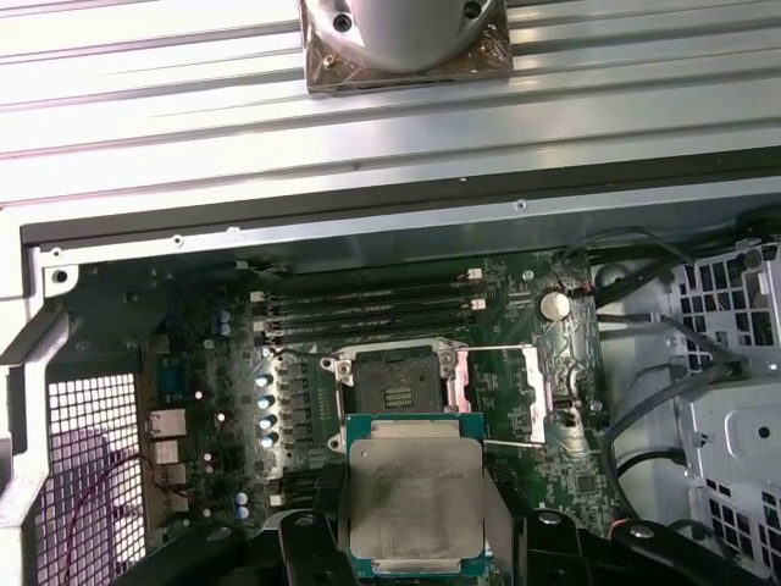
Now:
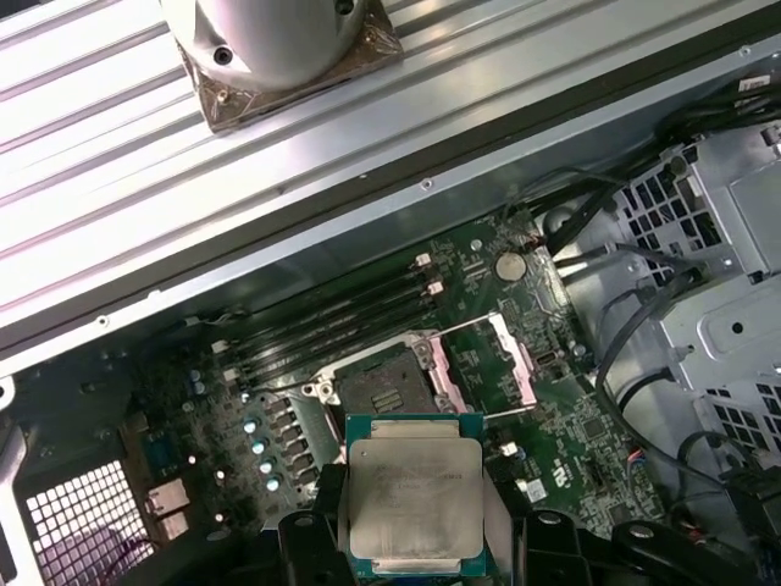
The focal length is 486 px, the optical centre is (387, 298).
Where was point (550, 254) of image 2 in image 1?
[596, 306]
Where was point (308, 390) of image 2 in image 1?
[326, 363]
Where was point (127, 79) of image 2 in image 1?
[242, 18]
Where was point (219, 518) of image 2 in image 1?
[207, 457]
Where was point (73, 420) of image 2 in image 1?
[111, 324]
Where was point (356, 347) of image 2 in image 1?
[385, 337]
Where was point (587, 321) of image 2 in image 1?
[612, 380]
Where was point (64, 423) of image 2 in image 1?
[102, 323]
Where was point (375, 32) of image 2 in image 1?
[491, 43]
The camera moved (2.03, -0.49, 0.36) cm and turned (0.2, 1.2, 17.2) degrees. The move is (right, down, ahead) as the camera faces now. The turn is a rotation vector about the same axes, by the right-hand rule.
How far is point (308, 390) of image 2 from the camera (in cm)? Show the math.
Same point in image 1: (326, 363)
Lens distortion: small
Without the rotation = (326, 363) rotated by (-0.2, -1.2, -17.2) degrees = (338, 382)
Parallax in x = 338 - 308 = 30 px
Pixels from centre = 338 - 387 = -49 px
Depth = (focal length * move right - pixels from centre * move ahead) / parallax = (486 * 2.03 - (-49) * 0.36) / 30 = (986.58 - (-17.64)) / 30 = 1004.22 / 30 = 33.5 cm
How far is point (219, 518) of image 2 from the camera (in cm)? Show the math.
Same point in image 1: (207, 457)
Lens distortion: small
Without the rotation = (207, 457) rotated by (-0.2, -1.2, -17.2) degrees = (251, 508)
Parallax in x = 251 - 219 = 32 px
Pixels from centre = 251 - 387 = -136 px
Depth = (focal length * move right - pixels from centre * move ahead) / parallax = (486 * 2.03 - (-136) * 0.36) / 32 = (986.58 - (-48.96)) / 32 = 1035.54 / 32 = 32.4 cm
